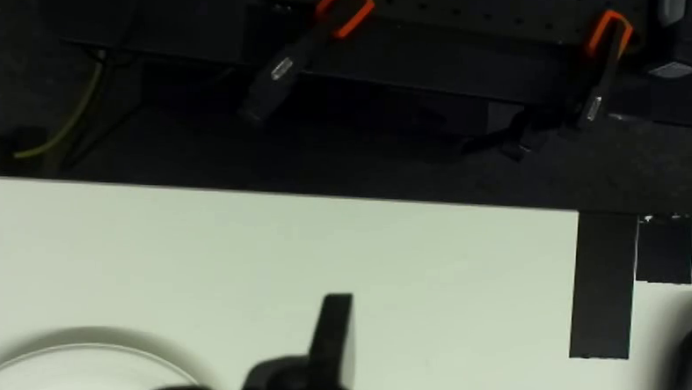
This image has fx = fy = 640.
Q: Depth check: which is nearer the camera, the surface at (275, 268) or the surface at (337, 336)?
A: the surface at (337, 336)
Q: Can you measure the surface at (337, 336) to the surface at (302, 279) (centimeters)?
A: 30.0 centimetres
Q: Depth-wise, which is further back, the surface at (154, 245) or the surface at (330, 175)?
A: the surface at (330, 175)
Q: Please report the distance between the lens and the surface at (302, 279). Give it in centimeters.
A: 43.0 centimetres
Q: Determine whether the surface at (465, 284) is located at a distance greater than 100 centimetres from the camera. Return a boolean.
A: false
